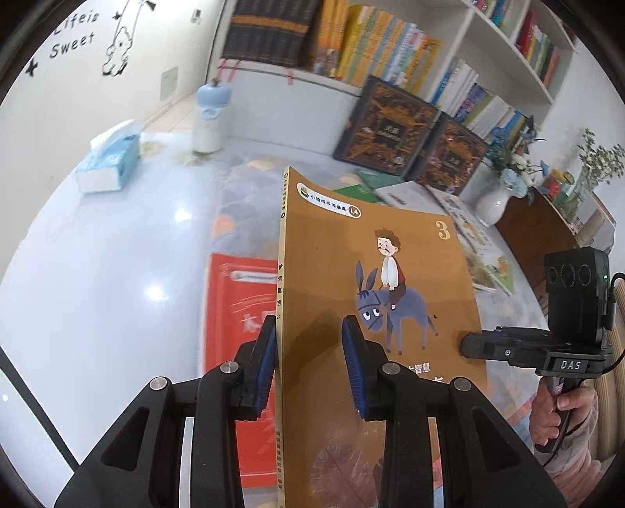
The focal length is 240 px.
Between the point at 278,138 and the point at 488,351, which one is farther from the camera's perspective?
the point at 278,138

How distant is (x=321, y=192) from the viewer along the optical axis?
0.16m

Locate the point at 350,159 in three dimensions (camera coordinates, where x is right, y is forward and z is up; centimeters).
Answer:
(10.0, 55.5, 24.9)

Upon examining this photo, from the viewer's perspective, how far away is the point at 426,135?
515 millimetres

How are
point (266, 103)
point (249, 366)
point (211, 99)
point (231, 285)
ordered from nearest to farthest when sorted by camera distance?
point (249, 366) → point (231, 285) → point (211, 99) → point (266, 103)

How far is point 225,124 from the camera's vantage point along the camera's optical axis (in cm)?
39.9

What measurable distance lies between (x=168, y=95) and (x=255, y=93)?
2.66m

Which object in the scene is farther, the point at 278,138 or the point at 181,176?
the point at 278,138

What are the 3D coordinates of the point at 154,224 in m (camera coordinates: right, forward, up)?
(-0.211, 0.274, 0.048)

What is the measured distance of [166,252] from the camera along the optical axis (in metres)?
0.25

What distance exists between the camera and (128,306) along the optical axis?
0.20 metres

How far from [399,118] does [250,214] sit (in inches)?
16.63

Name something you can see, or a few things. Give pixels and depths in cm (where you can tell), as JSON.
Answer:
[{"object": "orange book", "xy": [375, 297], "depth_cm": 14.8}, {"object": "red book", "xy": [238, 313], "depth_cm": 20.8}, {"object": "bookshelf", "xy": [395, 59]}, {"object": "tissue box", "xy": [111, 160]}, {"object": "pale blue bottle", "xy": [209, 117], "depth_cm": 33.7}]

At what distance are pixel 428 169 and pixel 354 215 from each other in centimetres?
55.1

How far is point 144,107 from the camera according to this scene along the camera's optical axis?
1.53m

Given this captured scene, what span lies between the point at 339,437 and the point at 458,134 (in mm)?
691

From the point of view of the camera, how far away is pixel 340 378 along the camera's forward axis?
115 millimetres

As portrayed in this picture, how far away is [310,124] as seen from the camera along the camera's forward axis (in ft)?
1.61
